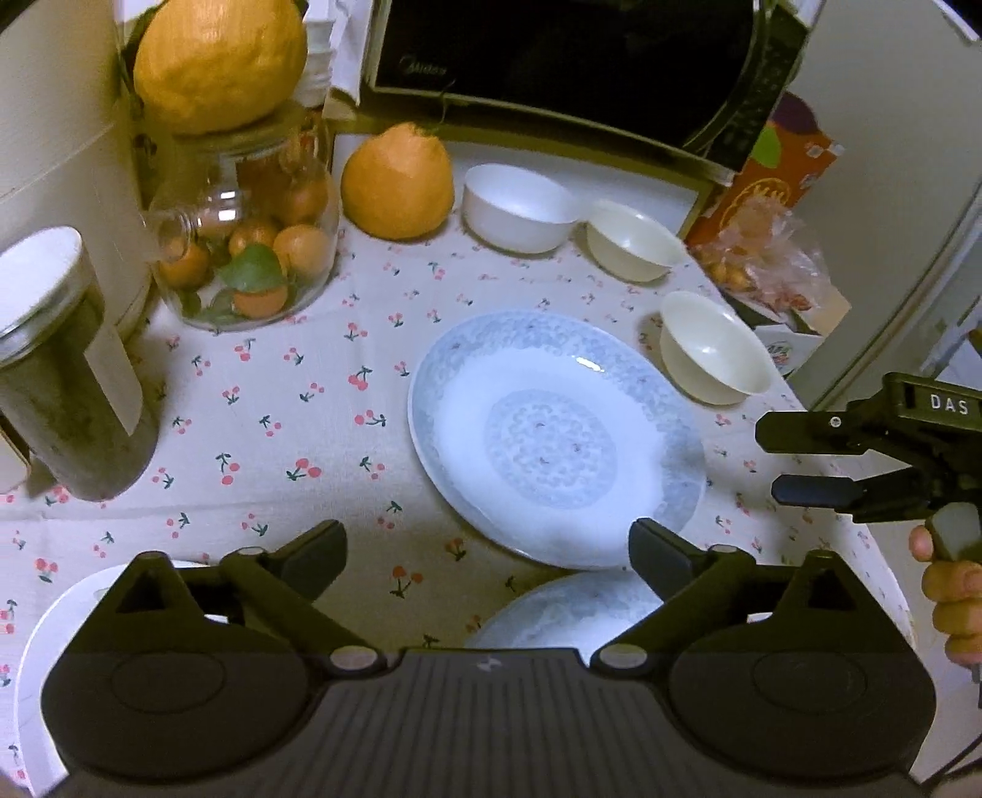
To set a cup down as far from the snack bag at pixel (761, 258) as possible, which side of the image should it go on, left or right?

left

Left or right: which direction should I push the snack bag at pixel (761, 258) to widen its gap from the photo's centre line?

right

